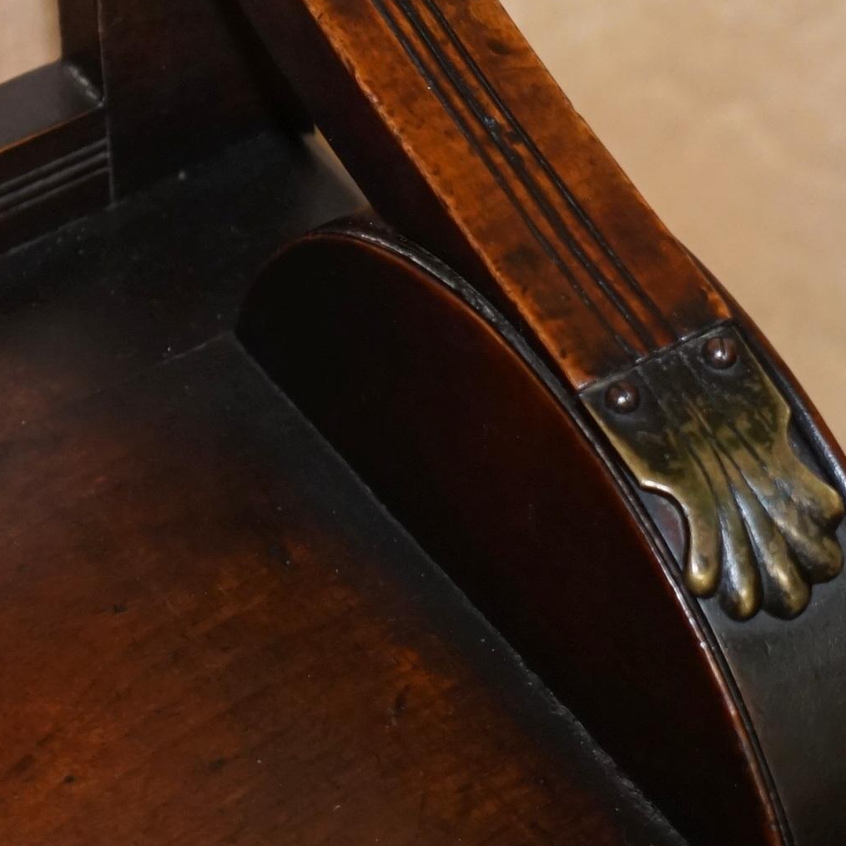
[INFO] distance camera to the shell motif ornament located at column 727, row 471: 31.8 inches
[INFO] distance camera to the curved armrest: 33.1 inches
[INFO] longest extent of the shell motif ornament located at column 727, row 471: 2.3 inches
